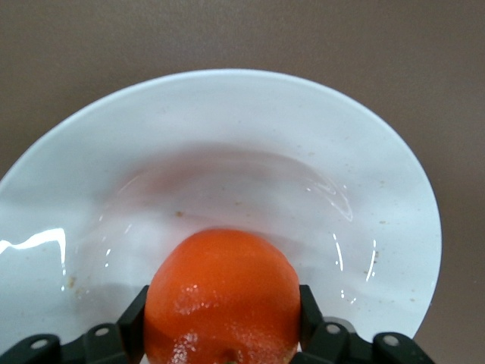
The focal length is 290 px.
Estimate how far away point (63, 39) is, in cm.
12.0
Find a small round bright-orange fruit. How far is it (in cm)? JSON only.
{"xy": [224, 299], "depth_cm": 11.4}
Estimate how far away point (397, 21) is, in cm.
14.3
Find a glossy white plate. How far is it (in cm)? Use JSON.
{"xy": [251, 136], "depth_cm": 13.5}
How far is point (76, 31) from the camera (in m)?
0.12
